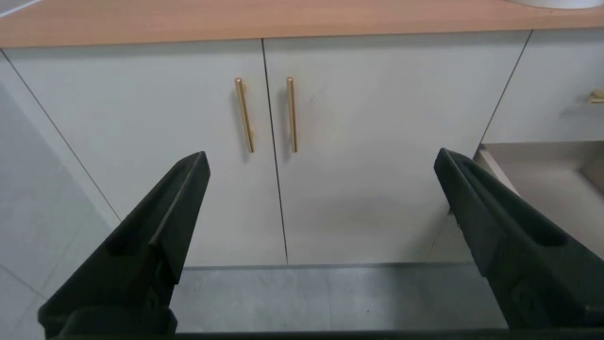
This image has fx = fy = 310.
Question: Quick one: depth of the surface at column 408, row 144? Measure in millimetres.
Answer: Estimated at 572mm.

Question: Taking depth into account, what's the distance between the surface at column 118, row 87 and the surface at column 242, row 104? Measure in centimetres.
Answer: They're about 20.1cm apart.

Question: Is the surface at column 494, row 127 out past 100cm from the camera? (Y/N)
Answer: N

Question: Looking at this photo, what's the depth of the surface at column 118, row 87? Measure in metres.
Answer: 0.492m, roughly.

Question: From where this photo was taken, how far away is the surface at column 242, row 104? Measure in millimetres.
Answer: 493mm or so.

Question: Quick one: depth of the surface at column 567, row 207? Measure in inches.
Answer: It's about 27.0in away.

